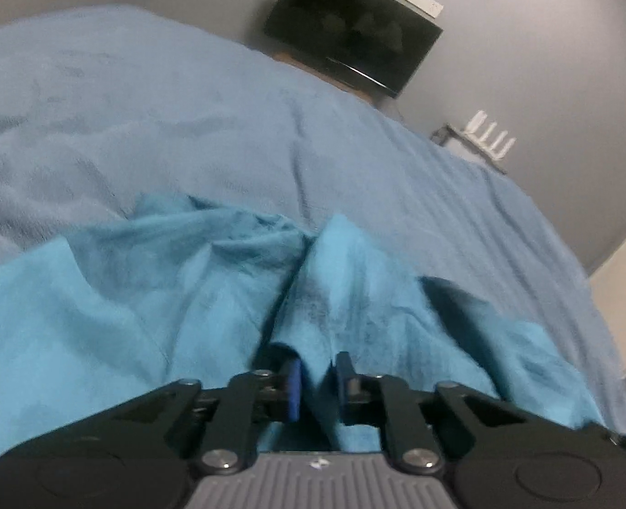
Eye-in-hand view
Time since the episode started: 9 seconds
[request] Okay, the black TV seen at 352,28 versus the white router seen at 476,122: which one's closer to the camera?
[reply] black TV
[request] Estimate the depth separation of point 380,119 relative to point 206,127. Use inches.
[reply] 18.0
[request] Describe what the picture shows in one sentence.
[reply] A robot gripper is at a crumpled teal cloth lying on a blue-grey bedspread, with a dark flat screen and a white device with upright prongs near a grey wall in the background.
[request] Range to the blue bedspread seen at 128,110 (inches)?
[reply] 13.8
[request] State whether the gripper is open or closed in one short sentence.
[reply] The gripper is partly open, with a gap between its fingertips.
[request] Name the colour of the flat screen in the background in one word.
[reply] Black
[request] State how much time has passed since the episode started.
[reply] 9 seconds
